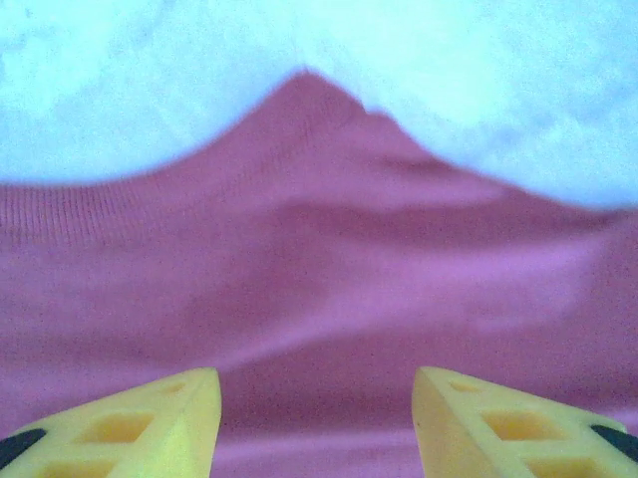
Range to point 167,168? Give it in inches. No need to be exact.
5 inches from the camera.
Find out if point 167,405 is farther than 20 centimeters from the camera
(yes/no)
no
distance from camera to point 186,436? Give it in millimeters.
Looks like 71 millimeters.
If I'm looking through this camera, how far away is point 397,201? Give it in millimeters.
145 millimeters, roughly.
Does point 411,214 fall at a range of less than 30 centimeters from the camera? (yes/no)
yes
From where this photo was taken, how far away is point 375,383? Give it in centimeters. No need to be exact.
Roughly 15 centimeters from the viewpoint.
